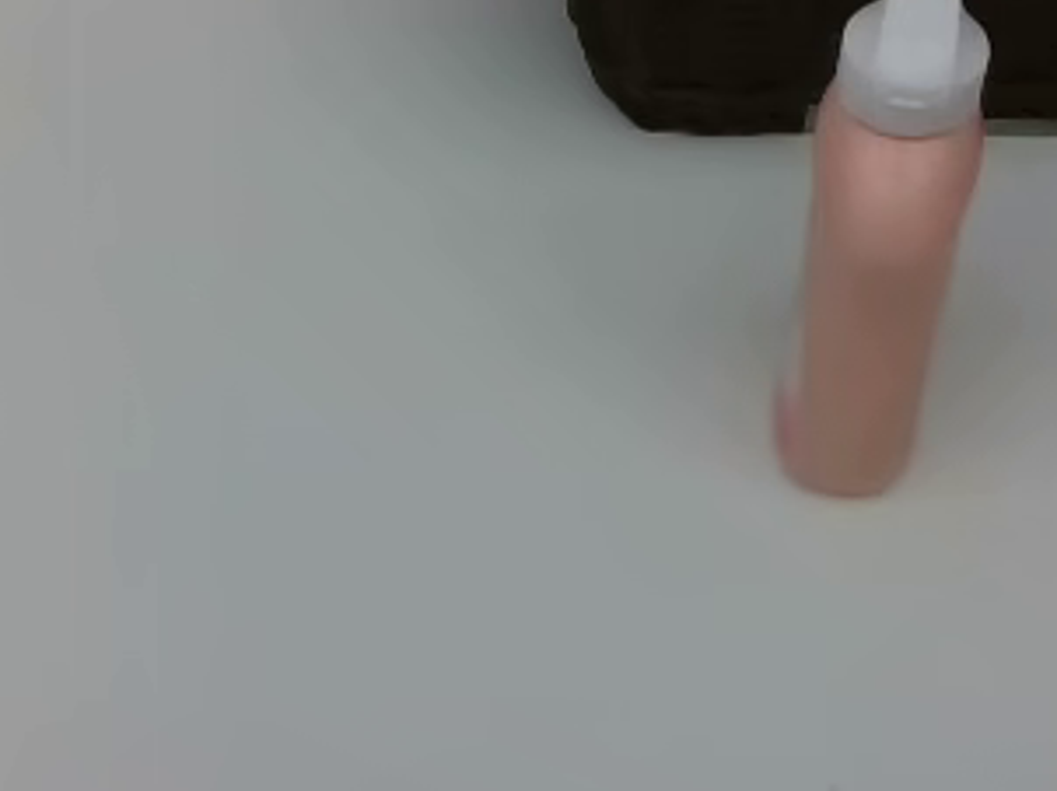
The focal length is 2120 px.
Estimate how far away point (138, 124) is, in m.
0.55
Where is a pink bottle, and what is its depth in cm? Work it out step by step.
Location: (897, 120)
Opposite edges: (809, 219), (958, 239)
Size in the image = √((958 - 809)² + (239 - 219)²) = 150 px
Real size ≈ 2.9 cm
Distance = focal length × real size / size in the image = 2120 × 2.9 / 150 = 41.0 cm
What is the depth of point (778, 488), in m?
0.47
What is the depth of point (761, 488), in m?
0.47
